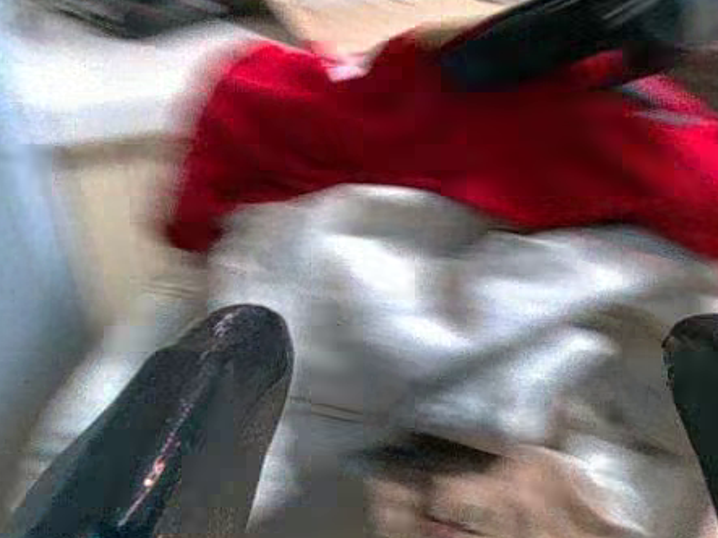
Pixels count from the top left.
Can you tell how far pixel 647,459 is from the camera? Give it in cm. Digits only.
26.0

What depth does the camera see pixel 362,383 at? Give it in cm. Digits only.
25.5

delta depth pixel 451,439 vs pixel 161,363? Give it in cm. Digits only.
17.3

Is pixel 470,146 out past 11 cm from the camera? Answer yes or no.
yes

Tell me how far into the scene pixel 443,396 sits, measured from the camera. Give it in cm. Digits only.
24.4

